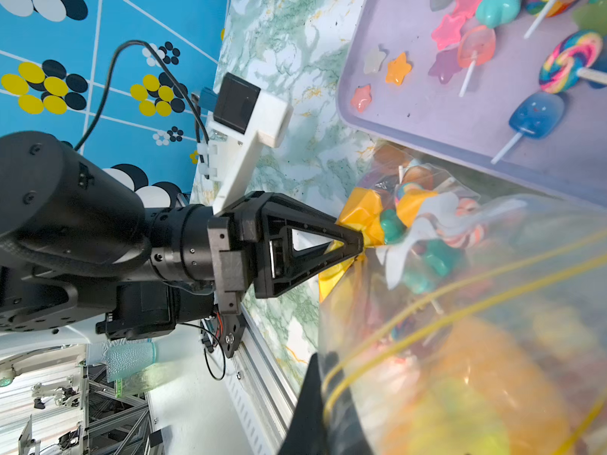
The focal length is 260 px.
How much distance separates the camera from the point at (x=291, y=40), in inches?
13
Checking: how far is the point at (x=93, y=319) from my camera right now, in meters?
0.32
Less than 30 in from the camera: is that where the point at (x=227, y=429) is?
yep
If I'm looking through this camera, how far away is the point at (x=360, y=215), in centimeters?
19
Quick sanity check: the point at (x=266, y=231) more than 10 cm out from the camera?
yep
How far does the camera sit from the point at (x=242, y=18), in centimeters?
43
